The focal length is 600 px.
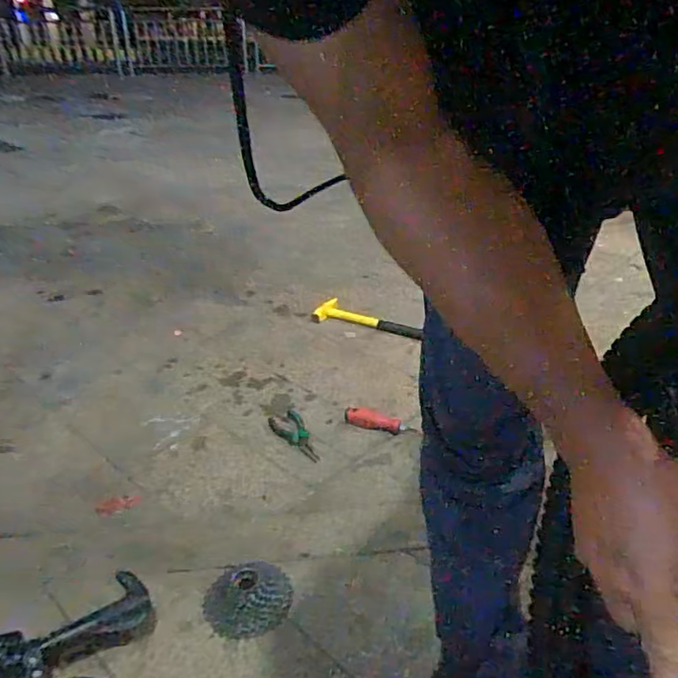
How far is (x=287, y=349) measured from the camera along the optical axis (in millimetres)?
1437

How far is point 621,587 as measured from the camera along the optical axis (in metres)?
0.328

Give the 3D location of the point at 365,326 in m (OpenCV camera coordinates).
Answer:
(0.067, -0.031, 1.495)

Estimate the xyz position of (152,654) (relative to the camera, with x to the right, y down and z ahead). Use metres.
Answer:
(-0.230, 0.390, 0.762)

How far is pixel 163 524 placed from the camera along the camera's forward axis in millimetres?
951

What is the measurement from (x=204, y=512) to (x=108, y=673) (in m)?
0.272

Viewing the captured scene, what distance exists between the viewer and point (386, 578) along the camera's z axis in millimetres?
852

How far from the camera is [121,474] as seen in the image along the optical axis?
3.451ft

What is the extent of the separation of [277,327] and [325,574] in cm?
77.9

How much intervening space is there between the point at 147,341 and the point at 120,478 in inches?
23.89

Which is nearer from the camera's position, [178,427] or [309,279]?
[178,427]

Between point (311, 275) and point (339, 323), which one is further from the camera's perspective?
point (311, 275)

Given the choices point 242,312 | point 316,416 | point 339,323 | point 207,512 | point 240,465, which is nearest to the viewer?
point 207,512

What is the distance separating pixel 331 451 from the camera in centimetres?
110.3

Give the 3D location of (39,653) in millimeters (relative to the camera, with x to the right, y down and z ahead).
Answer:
(-348, 365, 721)

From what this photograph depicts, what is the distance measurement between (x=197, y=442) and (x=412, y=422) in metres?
0.418

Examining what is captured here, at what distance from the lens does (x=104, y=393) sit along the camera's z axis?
1.380 m

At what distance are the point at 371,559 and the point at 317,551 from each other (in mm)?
84

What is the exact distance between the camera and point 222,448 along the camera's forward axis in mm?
1145

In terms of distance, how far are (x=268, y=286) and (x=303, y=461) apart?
822 mm

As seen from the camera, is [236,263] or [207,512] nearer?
[207,512]

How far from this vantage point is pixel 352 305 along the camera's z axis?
179.0cm

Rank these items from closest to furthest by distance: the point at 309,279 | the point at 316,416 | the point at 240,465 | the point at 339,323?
the point at 240,465 < the point at 316,416 < the point at 339,323 < the point at 309,279
